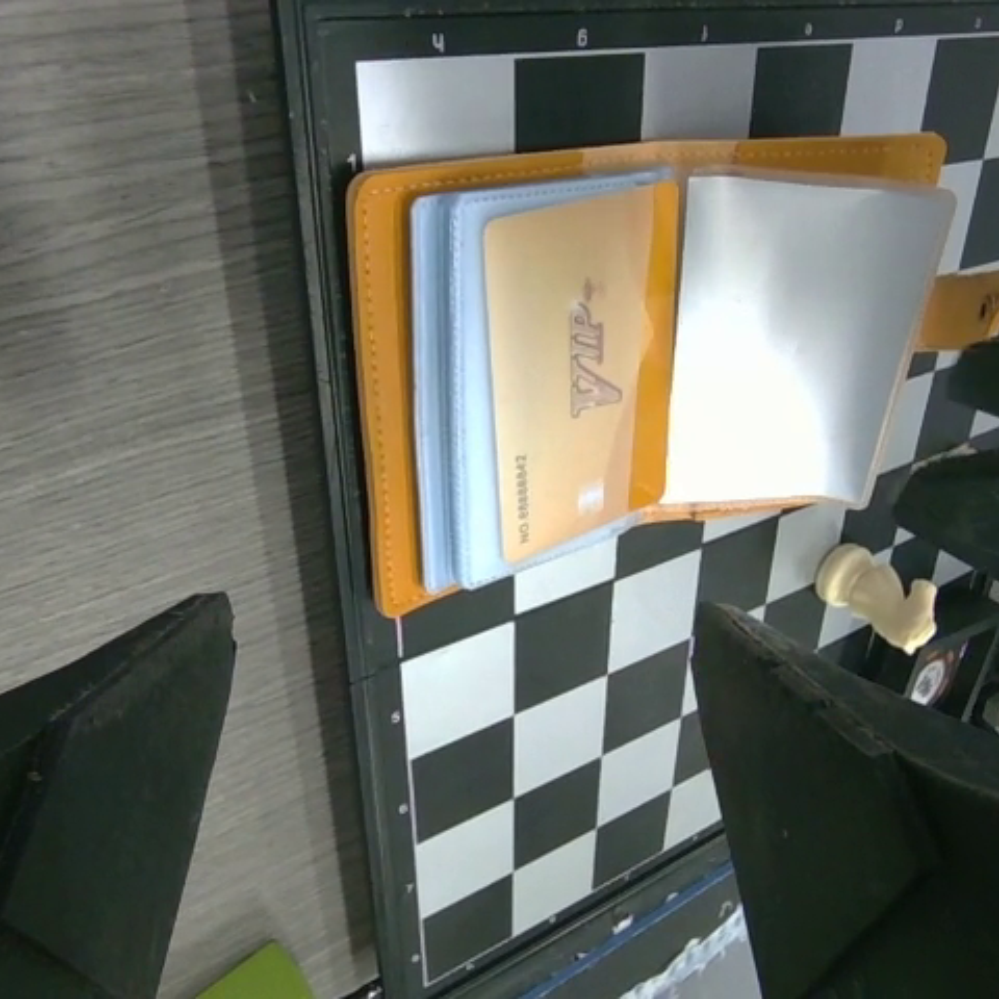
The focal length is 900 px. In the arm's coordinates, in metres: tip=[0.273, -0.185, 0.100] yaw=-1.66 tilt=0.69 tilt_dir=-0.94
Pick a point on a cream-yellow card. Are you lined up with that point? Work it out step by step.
Cream-yellow card: at (569, 250)
Spot straight below the gripper: (268, 446)
Gap right in the image ≈ 0.060 m
Gap up in the image ≈ 0.046 m
Image right, in the arm's axes = (cos(yaw), sin(yaw)) = (cos(-1.66), sin(-1.66)) = (-0.089, -0.996)
Image up, in the arm's axes = (-sin(yaw), cos(yaw)) = (0.996, -0.089)
Move = gap right × image right + gap up × image up = 0.060 × (-0.089, -0.996) + 0.046 × (0.996, -0.089) = (0.040, -0.064) m
Goal = tip + move = (0.273, -0.185) + (0.040, -0.064) = (0.313, -0.249) m
Distance to move = √(0.040² + (-0.064)²) = 0.075 m
Lined up (within 0.02 m)? 0.075 ≥ 0.02, so no
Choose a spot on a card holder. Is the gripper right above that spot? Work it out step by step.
Card holder: at (900, 157)
Spot straight below the gripper: (268, 446)
Gap right in the image ≈ 0.156 m
Gap up in the image ≈ 0.063 m
Image right, in the arm's axes = (cos(yaw), sin(yaw)) = (cos(-1.66), sin(-1.66)) = (-0.089, -0.996)
Image up, in the arm's axes = (-sin(yaw), cos(yaw)) = (0.996, -0.089)
Move = gap right × image right + gap up × image up = 0.156 × (-0.089, -0.996) + 0.063 × (0.996, -0.089) = (0.049, -0.161) m
Goal = tip + move = (0.273, -0.185) + (0.049, -0.161) = (0.322, -0.346) m
Distance to move = √(0.049² + (-0.161)²) = 0.168 m
Lined up (within 0.02 m)? 0.168 ≥ 0.02, so no
